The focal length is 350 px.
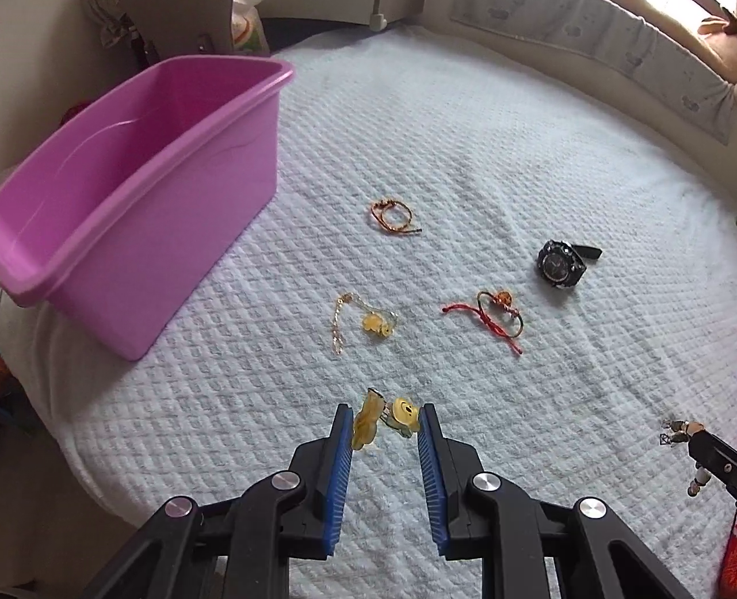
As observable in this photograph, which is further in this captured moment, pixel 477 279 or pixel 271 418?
pixel 477 279

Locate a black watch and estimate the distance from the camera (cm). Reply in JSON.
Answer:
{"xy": [560, 263], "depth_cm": 41.3}

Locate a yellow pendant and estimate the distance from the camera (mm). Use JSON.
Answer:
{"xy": [376, 324], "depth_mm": 368}

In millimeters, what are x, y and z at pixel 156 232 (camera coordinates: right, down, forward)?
(-185, -61, 266)

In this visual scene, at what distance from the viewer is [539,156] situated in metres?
0.60

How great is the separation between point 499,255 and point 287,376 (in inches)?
11.93

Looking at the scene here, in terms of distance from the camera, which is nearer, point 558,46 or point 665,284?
point 665,284

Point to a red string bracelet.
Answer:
[492, 315]

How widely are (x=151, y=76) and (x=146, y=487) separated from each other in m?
0.51

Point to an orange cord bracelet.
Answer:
(393, 216)

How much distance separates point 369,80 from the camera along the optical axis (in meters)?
0.70

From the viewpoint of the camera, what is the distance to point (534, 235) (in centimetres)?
47.3

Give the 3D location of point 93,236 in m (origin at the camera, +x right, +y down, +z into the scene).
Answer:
(-0.189, -0.047, 0.186)

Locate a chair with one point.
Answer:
(179, 5)

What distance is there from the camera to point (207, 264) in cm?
37.7

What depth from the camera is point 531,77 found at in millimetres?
880

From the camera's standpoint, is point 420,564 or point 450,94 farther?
point 450,94

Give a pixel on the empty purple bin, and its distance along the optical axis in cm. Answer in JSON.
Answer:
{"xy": [142, 195], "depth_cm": 22.6}

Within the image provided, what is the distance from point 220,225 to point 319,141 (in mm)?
264

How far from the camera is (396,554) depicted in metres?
0.25

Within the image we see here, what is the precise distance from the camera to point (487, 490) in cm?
7.0

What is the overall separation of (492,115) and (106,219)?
734 mm

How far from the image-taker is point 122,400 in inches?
11.69
